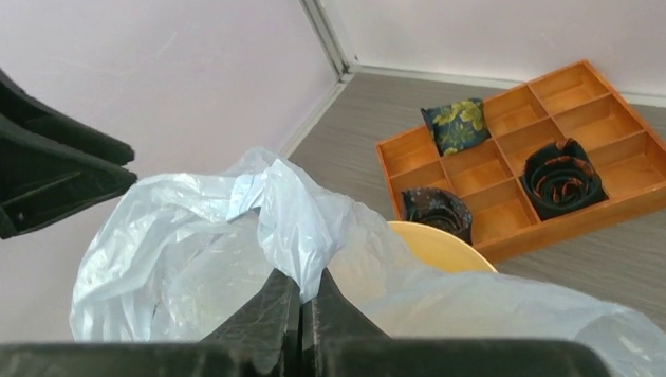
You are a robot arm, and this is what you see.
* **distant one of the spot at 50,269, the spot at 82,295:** The spot at 50,269.
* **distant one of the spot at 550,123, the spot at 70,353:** The spot at 550,123.
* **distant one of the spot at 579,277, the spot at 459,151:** The spot at 459,151.
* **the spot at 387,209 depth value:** 75.3cm.
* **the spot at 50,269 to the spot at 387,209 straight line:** 56.6cm.
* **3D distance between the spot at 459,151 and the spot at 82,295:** 62.0cm.
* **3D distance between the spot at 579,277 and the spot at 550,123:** 23.5cm.
